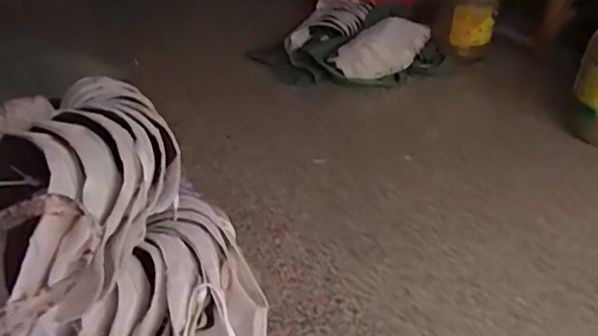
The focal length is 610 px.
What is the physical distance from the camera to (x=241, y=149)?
1.342m

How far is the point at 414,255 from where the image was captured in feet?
3.892

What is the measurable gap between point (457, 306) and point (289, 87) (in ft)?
2.545

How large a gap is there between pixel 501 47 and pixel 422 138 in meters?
0.531

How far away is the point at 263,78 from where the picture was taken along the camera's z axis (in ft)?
5.329

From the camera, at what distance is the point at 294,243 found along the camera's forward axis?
1.177 meters

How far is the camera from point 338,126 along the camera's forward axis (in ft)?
5.114

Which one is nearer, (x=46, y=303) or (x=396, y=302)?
(x=46, y=303)

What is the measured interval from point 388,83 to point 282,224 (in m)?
0.678

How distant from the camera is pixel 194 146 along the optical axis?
53.43 inches

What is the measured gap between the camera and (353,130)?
156.2 centimetres

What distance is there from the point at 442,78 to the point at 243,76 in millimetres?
611

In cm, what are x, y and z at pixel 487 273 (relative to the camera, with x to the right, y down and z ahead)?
(35.5, 19.8, 117.7)

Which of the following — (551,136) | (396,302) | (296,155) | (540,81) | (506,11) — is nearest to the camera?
(396,302)

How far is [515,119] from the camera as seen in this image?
1694mm

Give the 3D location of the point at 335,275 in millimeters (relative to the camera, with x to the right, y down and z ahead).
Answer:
(66, 197, 1127)

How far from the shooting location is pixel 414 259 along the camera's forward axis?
1.179 m

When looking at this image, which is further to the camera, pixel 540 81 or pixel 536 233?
pixel 540 81

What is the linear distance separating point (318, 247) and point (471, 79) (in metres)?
0.896

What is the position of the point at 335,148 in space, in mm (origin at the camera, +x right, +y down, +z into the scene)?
(88, -48, 1482)

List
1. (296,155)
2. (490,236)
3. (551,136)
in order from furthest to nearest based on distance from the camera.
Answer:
(551,136) > (296,155) > (490,236)

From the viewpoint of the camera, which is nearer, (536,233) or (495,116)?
(536,233)

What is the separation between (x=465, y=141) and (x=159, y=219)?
104.4 centimetres
